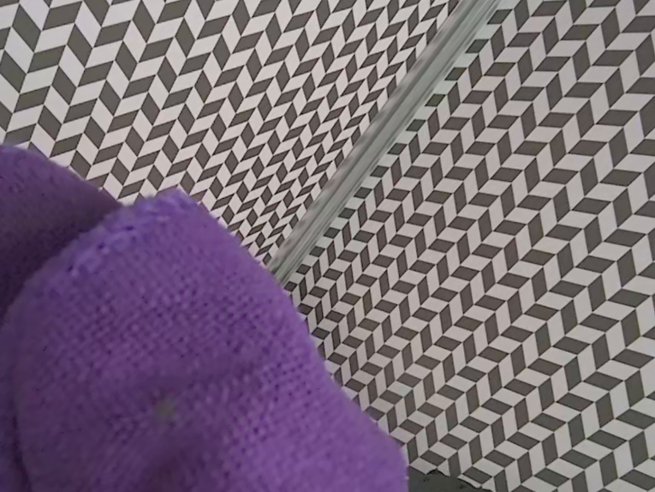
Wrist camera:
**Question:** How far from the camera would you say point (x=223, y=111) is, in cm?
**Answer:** ~68.6 cm

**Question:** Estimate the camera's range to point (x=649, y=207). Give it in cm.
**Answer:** ~72.3 cm

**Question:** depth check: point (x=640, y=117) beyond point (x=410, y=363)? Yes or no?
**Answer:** no

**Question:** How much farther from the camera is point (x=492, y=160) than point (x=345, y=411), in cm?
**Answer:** ~72.2 cm

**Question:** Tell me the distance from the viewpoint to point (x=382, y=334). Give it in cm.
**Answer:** ~90.0 cm

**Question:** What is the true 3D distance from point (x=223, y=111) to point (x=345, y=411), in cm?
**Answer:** ~64.0 cm

